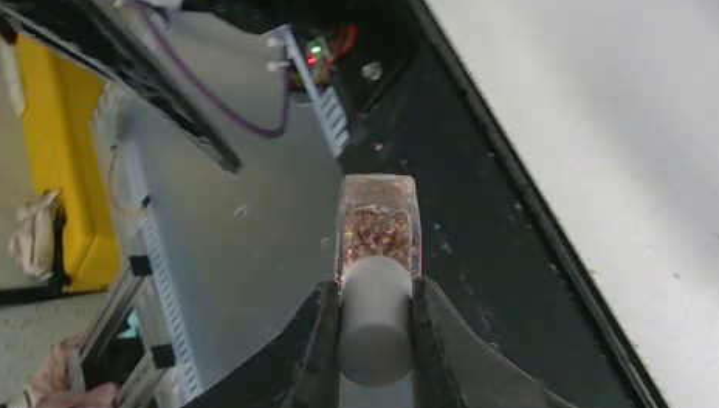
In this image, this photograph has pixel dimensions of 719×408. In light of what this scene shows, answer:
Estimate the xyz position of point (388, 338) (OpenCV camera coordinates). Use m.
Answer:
(0.006, 0.026, 0.129)

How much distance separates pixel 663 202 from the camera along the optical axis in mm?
338

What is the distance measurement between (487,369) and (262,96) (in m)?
0.577

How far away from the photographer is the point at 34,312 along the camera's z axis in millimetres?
2503

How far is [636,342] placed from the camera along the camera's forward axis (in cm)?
34.7

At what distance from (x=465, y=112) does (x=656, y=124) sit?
134 mm

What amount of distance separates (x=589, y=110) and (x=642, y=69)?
0.036 meters

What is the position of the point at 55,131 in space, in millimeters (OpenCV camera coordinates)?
(-1134, -271, 2534)

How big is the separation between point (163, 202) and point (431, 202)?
45.3 centimetres

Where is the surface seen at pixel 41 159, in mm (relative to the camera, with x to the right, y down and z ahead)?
(-1244, -175, 2657)

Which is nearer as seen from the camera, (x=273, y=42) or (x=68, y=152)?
(x=273, y=42)

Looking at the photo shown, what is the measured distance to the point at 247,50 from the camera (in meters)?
0.667

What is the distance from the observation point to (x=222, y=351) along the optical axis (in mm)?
692

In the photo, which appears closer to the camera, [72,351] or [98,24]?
[98,24]

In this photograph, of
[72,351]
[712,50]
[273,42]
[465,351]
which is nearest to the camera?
[465,351]

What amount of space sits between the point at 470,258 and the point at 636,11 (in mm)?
179

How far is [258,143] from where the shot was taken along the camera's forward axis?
2.127ft

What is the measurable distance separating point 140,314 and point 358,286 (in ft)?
2.544

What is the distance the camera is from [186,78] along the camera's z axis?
0.775 m

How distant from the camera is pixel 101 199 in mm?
2415

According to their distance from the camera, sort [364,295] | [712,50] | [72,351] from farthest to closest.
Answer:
[72,351] > [712,50] > [364,295]

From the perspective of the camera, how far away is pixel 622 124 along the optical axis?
356mm

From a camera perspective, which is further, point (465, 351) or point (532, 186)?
point (532, 186)
